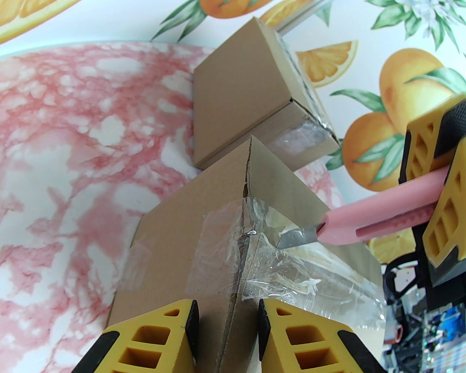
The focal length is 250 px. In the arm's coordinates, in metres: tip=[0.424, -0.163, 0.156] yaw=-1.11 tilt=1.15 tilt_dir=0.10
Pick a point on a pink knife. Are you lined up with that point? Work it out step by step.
Pink knife: at (382, 218)
Going straight down, the gripper lands at: (213, 301)
Error right in the image ≈ 0.029 m
Error up in the image ≈ 0.019 m
Image right, in the arm's axes = (cos(yaw), sin(yaw)) = (cos(-1.11), sin(-1.11)) = (0.445, -0.896)
Image up, in the arm's axes = (-sin(yaw), cos(yaw)) = (0.896, 0.445)
Move = error right * image right + error up * image up = 0.029 * (0.445, -0.896) + 0.019 * (0.896, 0.445) = (0.030, -0.018) m
New position = tip + move = (0.424, -0.163) + (0.030, -0.018) = (0.454, -0.181) m
Length of the move = sqrt(0.030^2 + (-0.018)^2) = 0.035 m
Lined up (within 0.02 m)? 0.035 >= 0.02, so no
